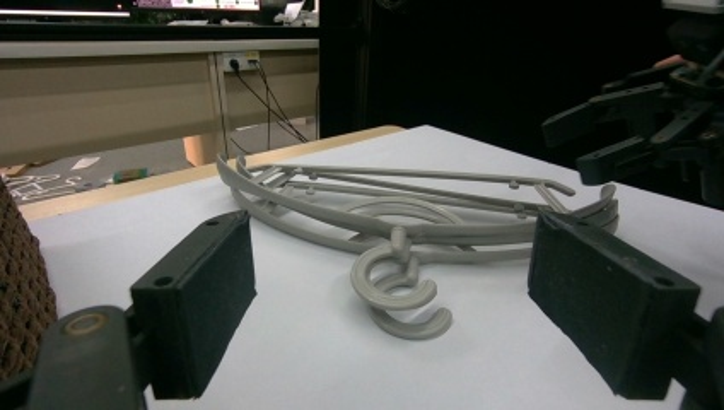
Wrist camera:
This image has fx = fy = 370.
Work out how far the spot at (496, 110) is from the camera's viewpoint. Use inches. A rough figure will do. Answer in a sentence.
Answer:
The camera sees the spot at (496, 110) at a depth of 43 inches.
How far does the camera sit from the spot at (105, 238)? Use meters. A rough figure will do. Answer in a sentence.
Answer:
The distance from the camera to the spot at (105, 238) is 0.35 meters.
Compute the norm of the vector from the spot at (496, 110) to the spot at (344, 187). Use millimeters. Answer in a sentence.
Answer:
The segment joining the spot at (496, 110) and the spot at (344, 187) has a length of 844 millimeters.
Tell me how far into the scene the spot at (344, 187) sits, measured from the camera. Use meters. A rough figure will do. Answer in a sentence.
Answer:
The spot at (344, 187) is at a depth of 0.42 meters.
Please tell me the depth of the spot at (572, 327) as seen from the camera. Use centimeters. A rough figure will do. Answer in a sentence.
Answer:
The z-distance from the camera to the spot at (572, 327) is 8 centimeters.
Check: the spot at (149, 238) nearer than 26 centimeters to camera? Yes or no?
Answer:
No.
